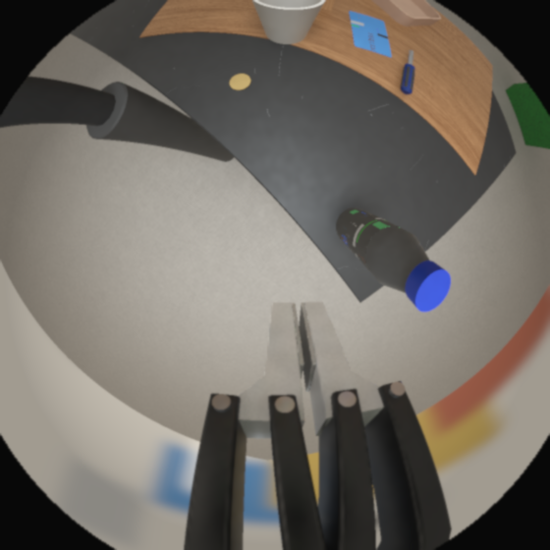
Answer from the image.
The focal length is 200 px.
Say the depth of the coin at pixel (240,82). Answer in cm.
I'd say 14.5 centimetres.
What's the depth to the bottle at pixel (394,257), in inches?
I'd estimate 4.5 inches.
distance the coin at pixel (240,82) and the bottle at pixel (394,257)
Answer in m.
They're about 0.242 metres apart.
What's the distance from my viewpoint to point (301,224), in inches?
Looks like 9.0 inches.
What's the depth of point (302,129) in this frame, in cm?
17.6 centimetres from the camera.
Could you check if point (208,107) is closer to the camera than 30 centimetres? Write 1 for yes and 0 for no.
1
